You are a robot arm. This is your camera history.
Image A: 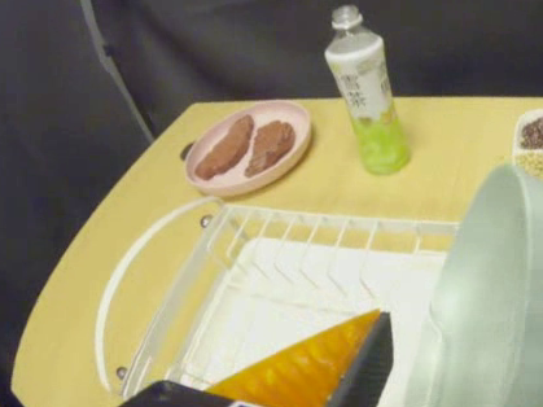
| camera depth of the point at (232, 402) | 4 in |
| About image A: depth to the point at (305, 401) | 4 in |
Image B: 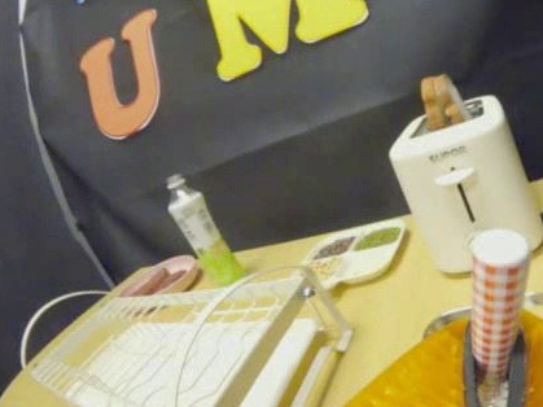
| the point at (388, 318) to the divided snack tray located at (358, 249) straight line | 7 in |
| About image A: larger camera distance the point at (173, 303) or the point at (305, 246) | The point at (305, 246) |
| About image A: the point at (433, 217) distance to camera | 16 in |
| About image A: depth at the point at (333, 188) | 21 in |
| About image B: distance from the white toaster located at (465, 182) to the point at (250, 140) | 23 in |
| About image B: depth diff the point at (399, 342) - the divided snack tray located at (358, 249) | -9 in |
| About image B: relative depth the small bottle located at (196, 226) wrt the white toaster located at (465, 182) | 13 in |
